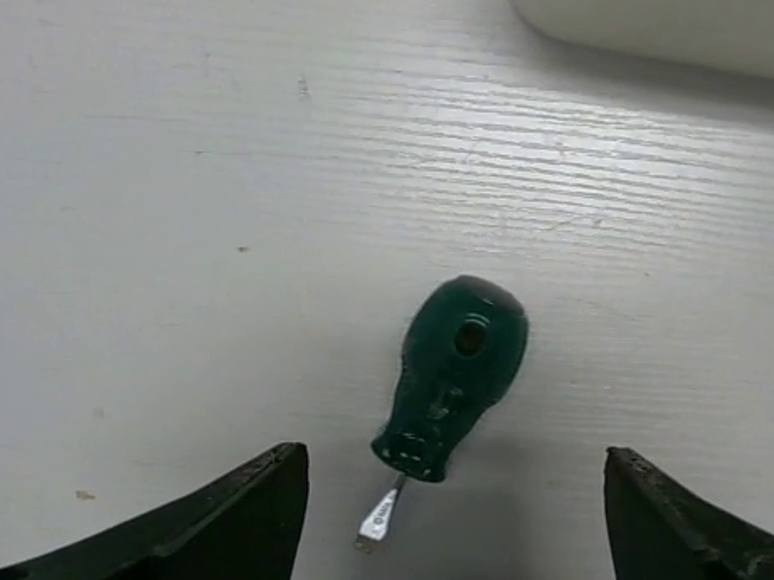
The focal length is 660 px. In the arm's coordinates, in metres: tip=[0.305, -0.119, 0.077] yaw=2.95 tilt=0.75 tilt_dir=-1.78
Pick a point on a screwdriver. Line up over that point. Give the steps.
Screwdriver: at (465, 342)
Where the gripper would land: (457, 426)
Gap right in the picture ≈ 0.002 m
Gap up in the picture ≈ 0.025 m
Picture right, in the arm's axes = (cos(yaw), sin(yaw)) = (cos(2.95), sin(2.95)) = (-0.982, 0.190)
Picture up, in the arm's axes = (-sin(yaw), cos(yaw)) = (-0.190, -0.982)
Move = gap right × picture right + gap up × picture up = 0.002 × (-0.982, 0.190) + 0.025 × (-0.190, -0.982) = (-0.007, -0.024) m
New position = tip + move = (0.305, -0.119) + (-0.007, -0.024) = (0.298, -0.143) m
Distance to move = √((-0.007)² + (-0.024)²) = 0.025 m
Lined up already (within 0.02 m)? 0.025 ≥ 0.02, so no
